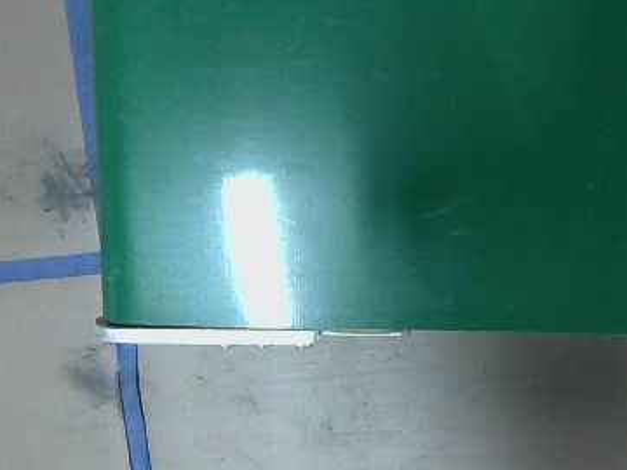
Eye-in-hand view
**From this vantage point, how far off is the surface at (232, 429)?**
38.1 centimeters

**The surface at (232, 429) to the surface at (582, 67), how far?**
22.6 centimeters

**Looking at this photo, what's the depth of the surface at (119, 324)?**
30.1 centimeters

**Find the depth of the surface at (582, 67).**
26.7 centimeters

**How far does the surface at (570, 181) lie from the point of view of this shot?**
27.3 centimeters

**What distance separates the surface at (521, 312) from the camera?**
28.3 centimeters

